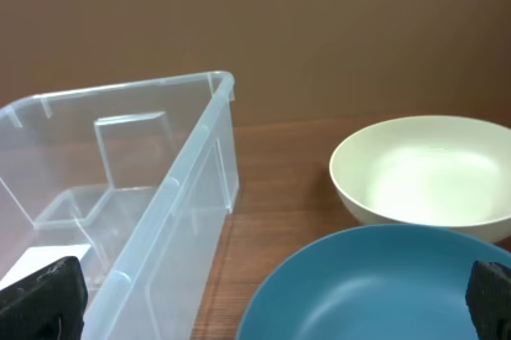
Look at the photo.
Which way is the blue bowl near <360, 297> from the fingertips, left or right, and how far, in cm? right by 5 centimeters
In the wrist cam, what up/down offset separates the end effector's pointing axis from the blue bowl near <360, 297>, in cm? down by 17 centimeters
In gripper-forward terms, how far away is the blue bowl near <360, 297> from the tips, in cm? roughly 15 centimeters
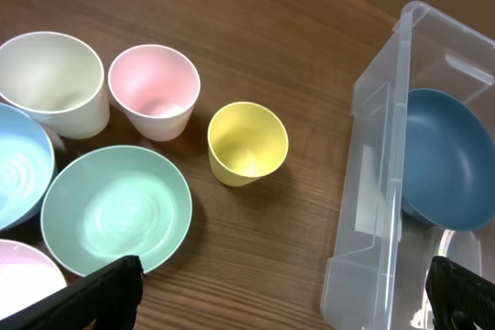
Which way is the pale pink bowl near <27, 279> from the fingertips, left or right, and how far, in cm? left by 23 centimeters
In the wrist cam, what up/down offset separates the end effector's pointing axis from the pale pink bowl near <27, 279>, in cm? down by 13 centimeters
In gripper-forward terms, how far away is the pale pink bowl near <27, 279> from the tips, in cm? roughly 12 centimeters
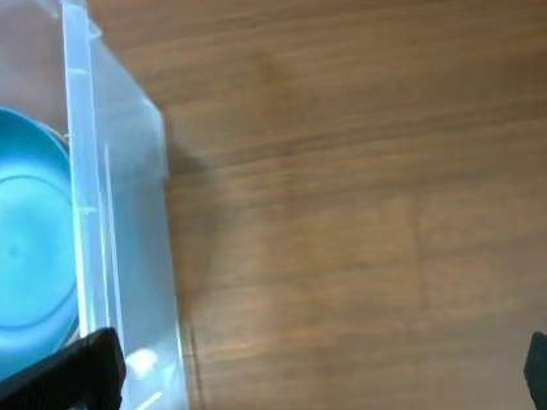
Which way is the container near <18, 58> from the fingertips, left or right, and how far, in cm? left by 22 centimeters
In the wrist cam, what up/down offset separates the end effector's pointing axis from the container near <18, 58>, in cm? up by 4 centimeters
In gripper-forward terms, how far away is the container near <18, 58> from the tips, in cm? roughly 23 centimeters
